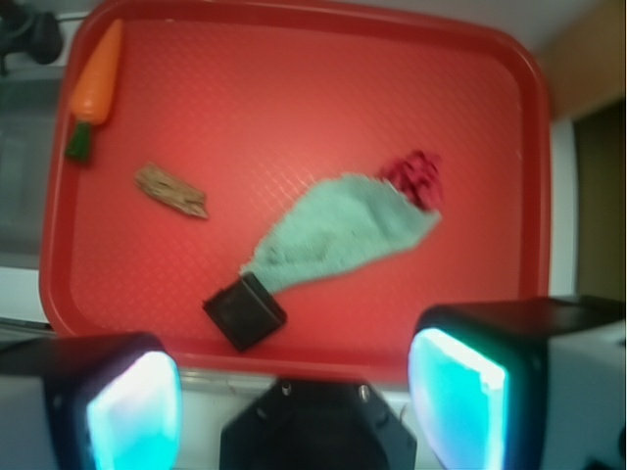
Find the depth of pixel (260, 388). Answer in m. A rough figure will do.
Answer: ~0.25 m
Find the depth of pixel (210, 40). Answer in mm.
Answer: ~262 mm
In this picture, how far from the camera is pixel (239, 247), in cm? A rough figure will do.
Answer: ~26 cm
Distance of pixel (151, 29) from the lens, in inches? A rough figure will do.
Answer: ~10 in
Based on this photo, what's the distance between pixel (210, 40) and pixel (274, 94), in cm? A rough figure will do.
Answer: ~7 cm
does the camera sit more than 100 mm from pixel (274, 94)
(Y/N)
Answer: Y
